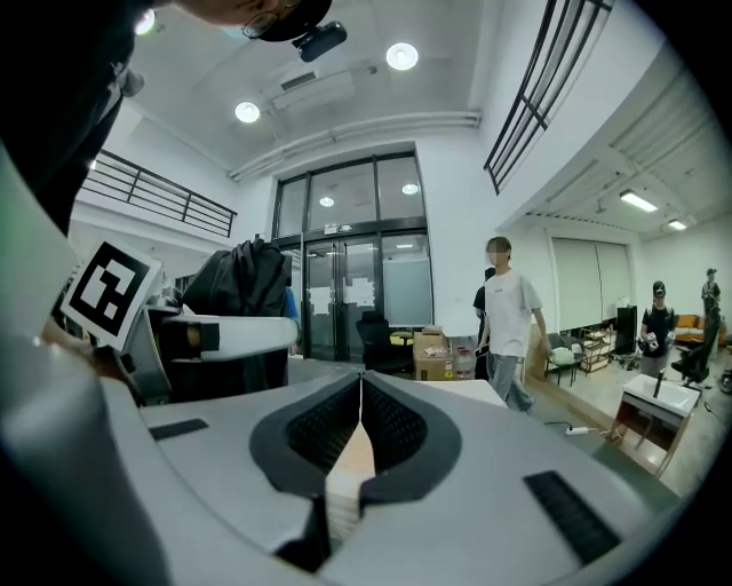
Tell me the distance between the camera and the point at (498, 175). Measure in metres. Return JSON. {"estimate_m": 2.12}
Of the point at (479, 216) and the point at (283, 396), which lies nearer to the camera? Return JSON. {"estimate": "point at (283, 396)"}
What's the 3D distance the point at (437, 165) to the point at (436, 263) in metres? Return JSON. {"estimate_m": 1.89}
Which is at a greater distance from the camera, the point at (437, 165) or the point at (349, 176)? Return JSON. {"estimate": "point at (349, 176)"}
How far from the camera would you say the point at (281, 215) is in metres? Return JSON. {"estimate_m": 3.75}
